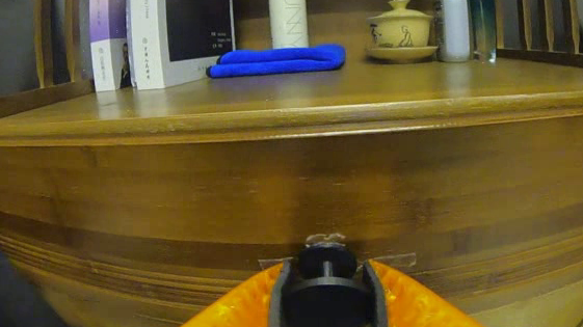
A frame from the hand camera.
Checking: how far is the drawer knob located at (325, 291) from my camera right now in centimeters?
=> 12.6
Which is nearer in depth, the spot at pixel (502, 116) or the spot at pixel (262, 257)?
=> spot at pixel (502, 116)
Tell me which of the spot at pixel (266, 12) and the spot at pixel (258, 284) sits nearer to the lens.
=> spot at pixel (258, 284)
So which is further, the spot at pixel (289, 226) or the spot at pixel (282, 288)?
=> spot at pixel (289, 226)
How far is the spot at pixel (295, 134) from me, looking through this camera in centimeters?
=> 14.6
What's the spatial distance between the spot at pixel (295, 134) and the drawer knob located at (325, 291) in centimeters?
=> 7.6
